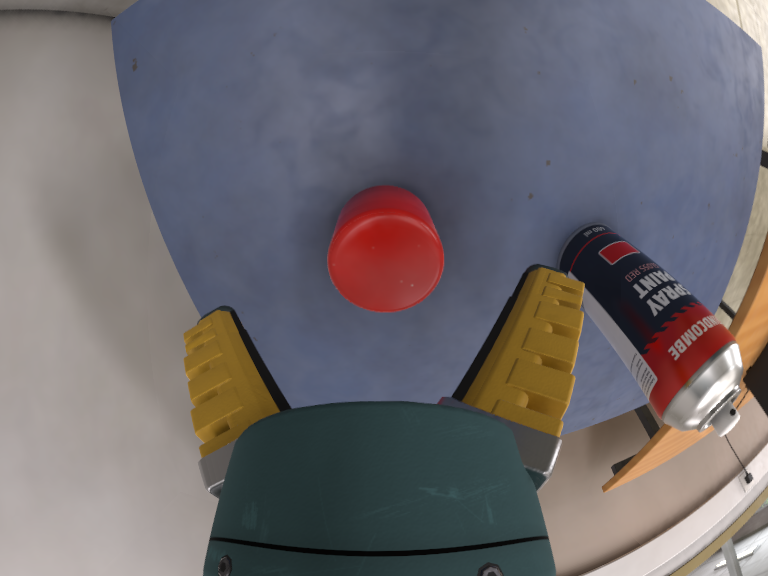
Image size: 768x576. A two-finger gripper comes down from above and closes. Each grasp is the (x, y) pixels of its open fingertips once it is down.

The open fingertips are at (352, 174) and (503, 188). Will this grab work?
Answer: No

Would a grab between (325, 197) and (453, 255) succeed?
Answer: Yes

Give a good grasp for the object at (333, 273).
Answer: [[316, 245], [452, 240]]

